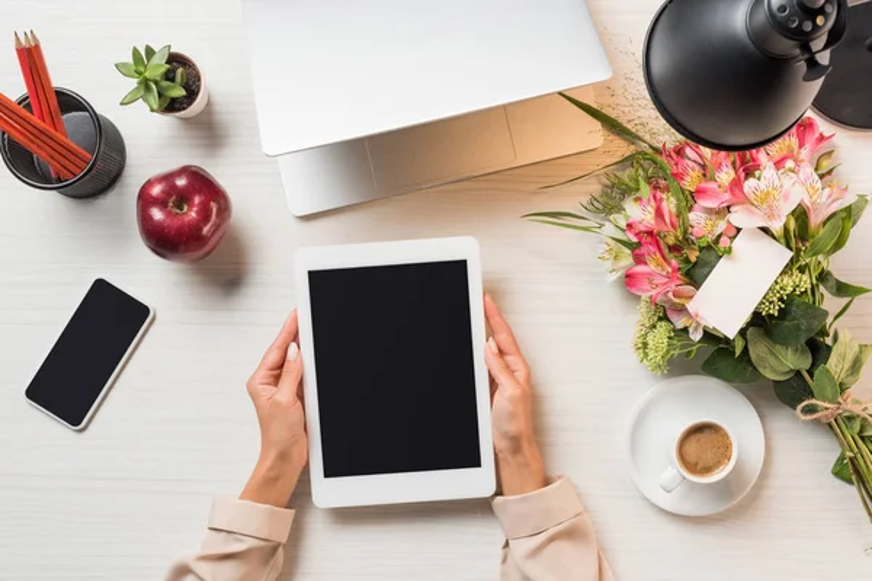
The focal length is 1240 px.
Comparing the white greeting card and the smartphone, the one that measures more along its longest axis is the smartphone.
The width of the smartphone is 6 cm.
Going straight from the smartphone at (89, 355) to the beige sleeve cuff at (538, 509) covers 44 cm.
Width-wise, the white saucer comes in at 13 cm.
